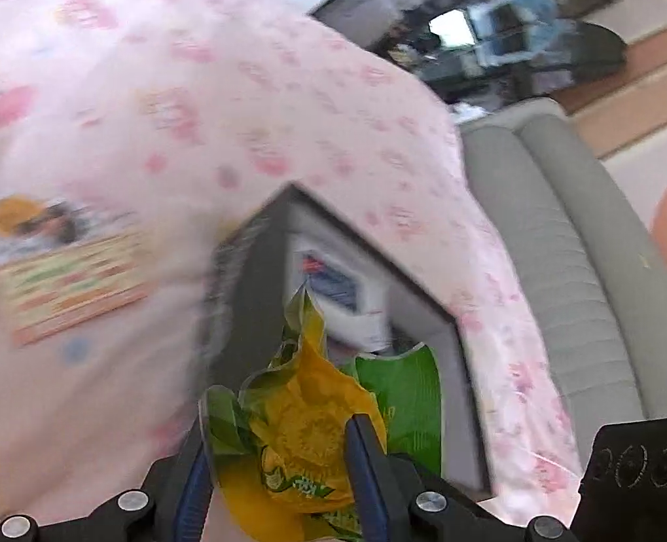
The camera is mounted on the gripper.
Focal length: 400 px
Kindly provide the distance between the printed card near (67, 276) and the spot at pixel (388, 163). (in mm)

702

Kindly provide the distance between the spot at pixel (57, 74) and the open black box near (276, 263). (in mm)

287

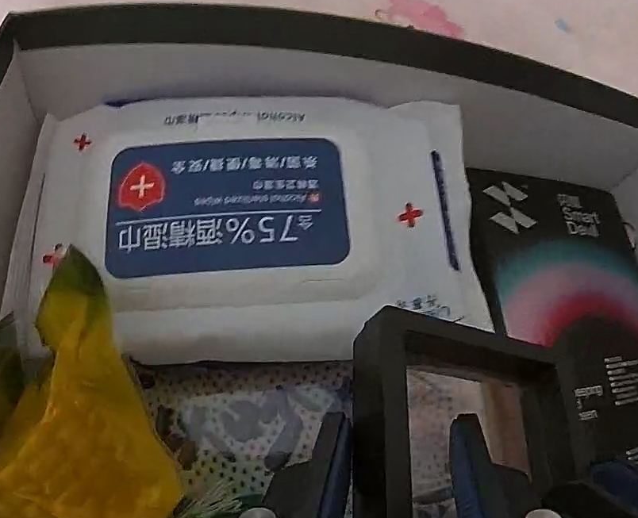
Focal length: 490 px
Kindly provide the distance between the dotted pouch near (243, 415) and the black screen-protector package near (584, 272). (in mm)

166

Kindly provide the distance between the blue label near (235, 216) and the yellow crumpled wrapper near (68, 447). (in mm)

81

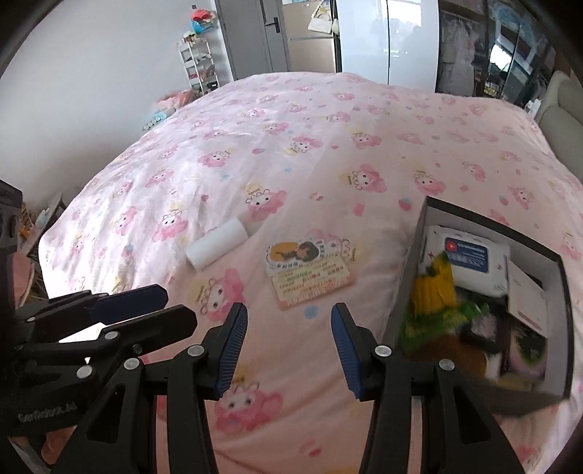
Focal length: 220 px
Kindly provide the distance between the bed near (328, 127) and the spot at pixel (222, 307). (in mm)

538

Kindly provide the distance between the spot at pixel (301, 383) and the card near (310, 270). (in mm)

156

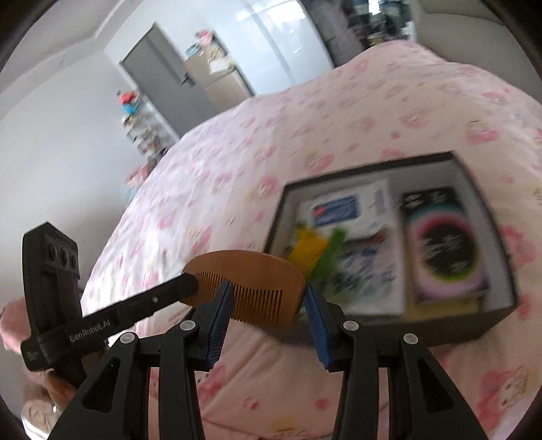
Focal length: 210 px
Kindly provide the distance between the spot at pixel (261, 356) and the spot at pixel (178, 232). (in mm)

432

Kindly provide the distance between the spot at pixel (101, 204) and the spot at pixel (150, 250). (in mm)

2012

